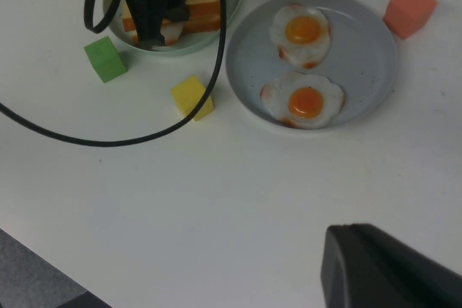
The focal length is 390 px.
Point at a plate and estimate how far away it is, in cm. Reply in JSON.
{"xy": [358, 65], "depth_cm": 45.2}
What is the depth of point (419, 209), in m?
0.383
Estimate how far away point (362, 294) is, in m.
0.081
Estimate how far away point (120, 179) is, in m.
0.452
